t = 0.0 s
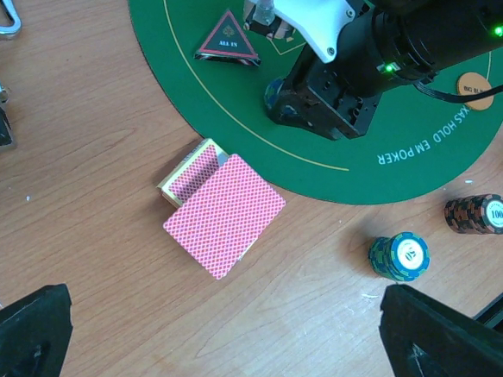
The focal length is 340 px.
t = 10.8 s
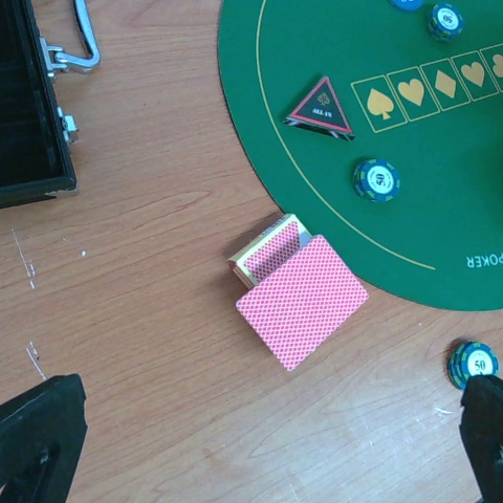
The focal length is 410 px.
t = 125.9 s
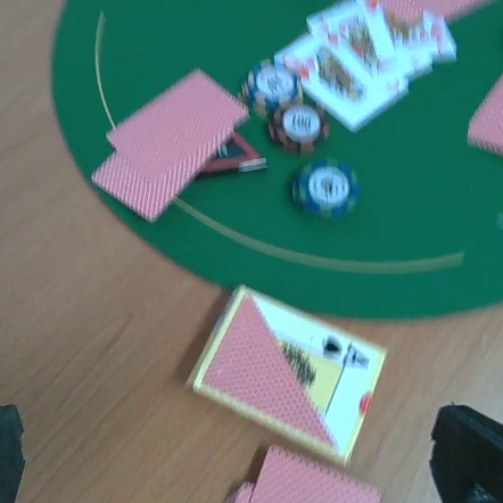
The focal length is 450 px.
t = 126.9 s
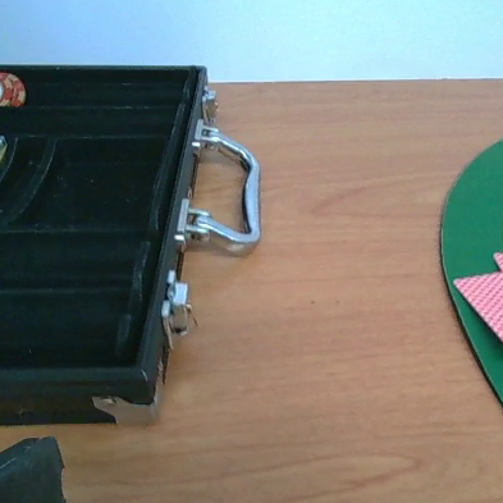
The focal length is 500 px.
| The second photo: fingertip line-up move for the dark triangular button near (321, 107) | right 4.3 cm, up 3.6 cm |
